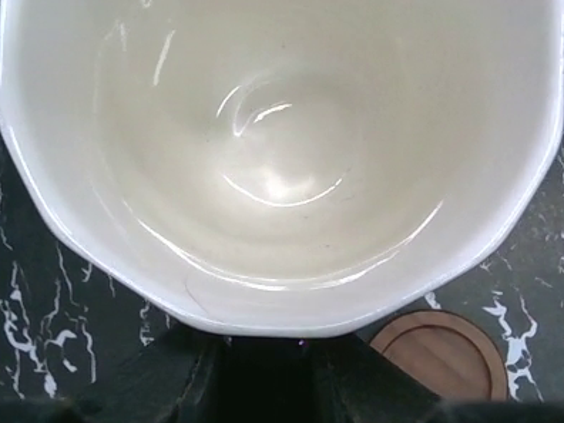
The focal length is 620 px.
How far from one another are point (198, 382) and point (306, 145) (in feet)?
0.171

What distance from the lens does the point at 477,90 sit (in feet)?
0.311

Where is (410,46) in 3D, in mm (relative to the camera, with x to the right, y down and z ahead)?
(21, -28, 103)

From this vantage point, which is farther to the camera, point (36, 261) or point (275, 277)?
point (36, 261)

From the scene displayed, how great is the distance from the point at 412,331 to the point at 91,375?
0.726 ft

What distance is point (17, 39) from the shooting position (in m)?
0.093

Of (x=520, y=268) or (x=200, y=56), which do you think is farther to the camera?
(x=520, y=268)

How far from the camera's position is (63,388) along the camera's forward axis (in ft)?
1.404

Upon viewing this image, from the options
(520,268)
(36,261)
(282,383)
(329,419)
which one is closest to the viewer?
(329,419)

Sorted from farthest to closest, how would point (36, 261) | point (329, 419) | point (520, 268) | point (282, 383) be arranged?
point (36, 261) > point (520, 268) > point (282, 383) > point (329, 419)

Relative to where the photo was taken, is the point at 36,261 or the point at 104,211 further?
the point at 36,261

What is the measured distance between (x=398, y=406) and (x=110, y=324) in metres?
0.385

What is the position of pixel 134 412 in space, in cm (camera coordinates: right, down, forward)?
(-1.7, 2.3, 7.0)

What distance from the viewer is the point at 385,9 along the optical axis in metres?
0.103

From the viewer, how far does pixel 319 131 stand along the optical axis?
11.9 cm

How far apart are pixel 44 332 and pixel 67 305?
25 millimetres

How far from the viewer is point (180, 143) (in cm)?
10.8

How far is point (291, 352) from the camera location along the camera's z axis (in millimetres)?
101

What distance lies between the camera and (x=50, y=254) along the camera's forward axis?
44.9cm

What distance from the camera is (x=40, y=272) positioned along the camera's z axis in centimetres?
44.7

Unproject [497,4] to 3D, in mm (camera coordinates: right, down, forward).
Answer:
(32, -30, 91)

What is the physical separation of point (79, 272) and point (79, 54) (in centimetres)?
37.0

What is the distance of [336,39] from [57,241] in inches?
15.19
